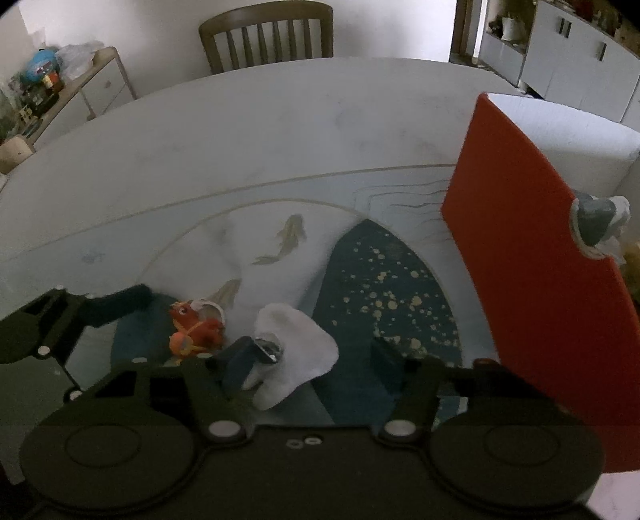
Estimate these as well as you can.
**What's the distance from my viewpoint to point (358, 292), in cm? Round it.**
19 centimeters

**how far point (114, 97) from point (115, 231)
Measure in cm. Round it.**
91 centimeters

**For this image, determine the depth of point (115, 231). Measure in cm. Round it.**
24 centimeters

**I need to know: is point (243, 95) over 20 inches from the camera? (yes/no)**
No

